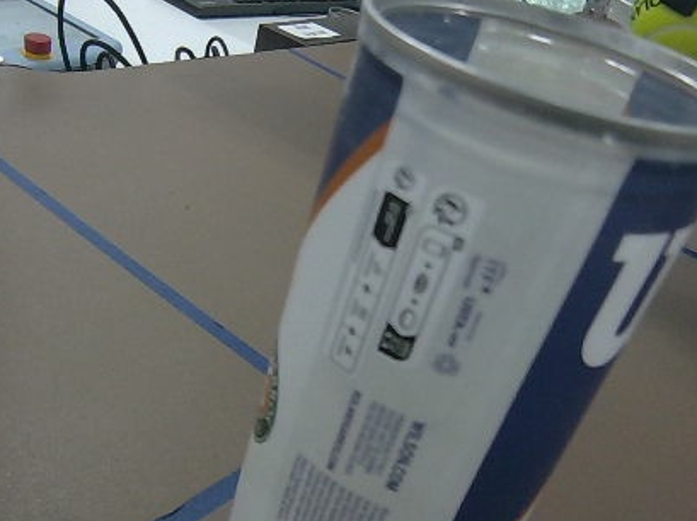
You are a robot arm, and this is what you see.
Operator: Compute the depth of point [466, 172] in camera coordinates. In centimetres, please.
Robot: 13.7 cm
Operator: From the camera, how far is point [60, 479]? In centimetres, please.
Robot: 28.3 cm
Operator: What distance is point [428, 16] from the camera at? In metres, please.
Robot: 0.167 m
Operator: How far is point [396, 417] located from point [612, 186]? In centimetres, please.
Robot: 6.1 cm
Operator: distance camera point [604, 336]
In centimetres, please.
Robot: 14.9 cm
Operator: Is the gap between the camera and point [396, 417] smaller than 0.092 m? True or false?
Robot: false
